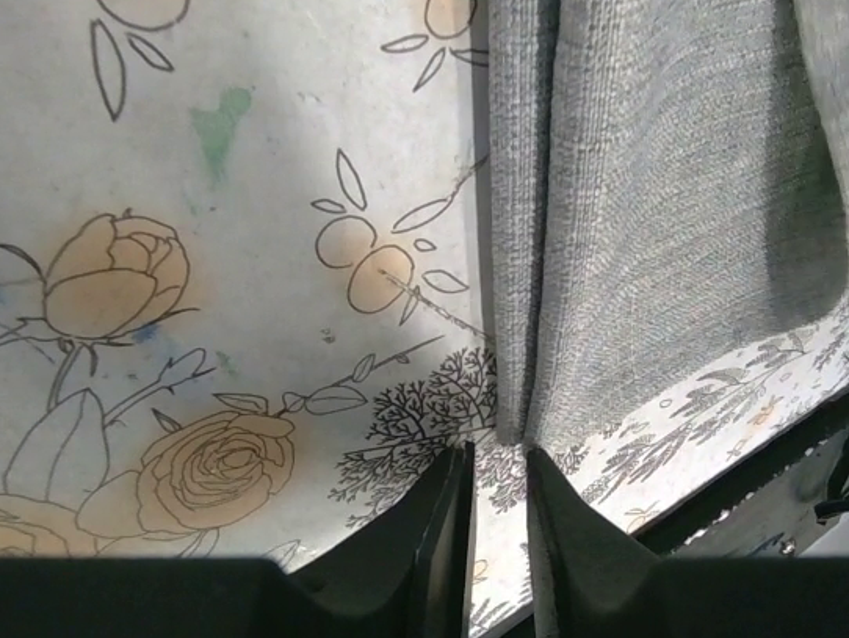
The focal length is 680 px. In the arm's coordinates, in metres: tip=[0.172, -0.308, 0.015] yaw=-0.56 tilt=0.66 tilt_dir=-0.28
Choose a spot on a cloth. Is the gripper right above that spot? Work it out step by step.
Cloth: pixel (766, 118)
Going straight down, the gripper lands at: (480, 439)
Offset right in the picture ≈ 0.072 m
Offset up in the picture ≈ 0.059 m
Picture right, in the arm's axes = (cos(yaw), sin(yaw)) = (cos(-0.56), sin(-0.56)) = (0.847, -0.531)
Picture up, in the arm's axes = (-sin(yaw), cos(yaw)) = (0.531, 0.847)
Move = offset right × picture right + offset up × picture up = 0.072 × (0.847, -0.531) + 0.059 × (0.531, 0.847) = (0.092, 0.012) m
Target = tip + move = (0.172, -0.308) + (0.092, 0.012) = (0.264, -0.296) m
Distance to move = √(0.092² + 0.012²) = 0.093 m
Lined up (within 0.02 m)? 0.093 ≥ 0.02, so no
